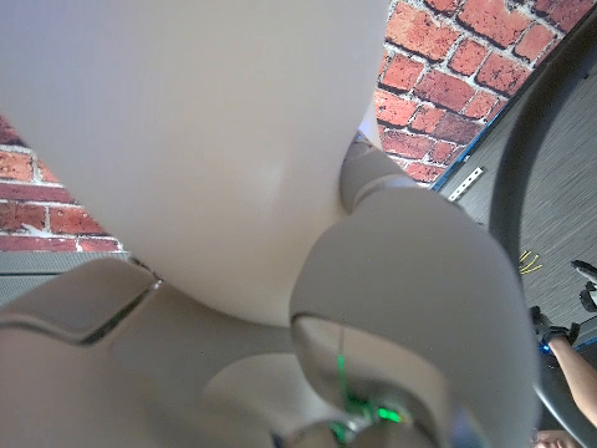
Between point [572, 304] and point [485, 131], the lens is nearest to point [572, 304].
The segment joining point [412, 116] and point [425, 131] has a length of 8 centimetres.
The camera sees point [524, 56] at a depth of 72 centimetres.
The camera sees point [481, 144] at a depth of 178 centimetres.
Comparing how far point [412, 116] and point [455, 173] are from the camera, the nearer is point [412, 116].
